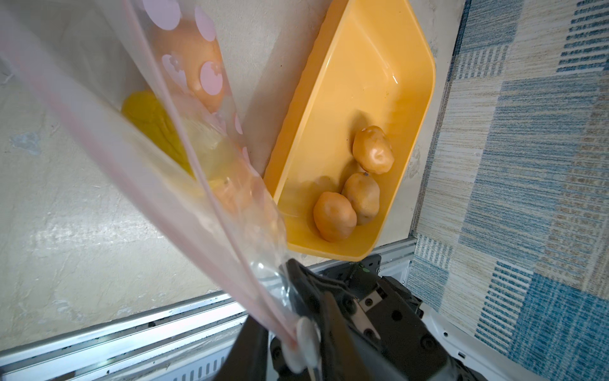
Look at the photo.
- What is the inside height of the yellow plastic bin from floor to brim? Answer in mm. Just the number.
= 68
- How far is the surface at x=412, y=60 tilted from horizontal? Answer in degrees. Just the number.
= 83
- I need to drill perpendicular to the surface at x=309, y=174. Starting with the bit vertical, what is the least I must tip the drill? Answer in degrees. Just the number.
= 1
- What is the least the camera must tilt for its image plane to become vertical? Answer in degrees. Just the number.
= 49
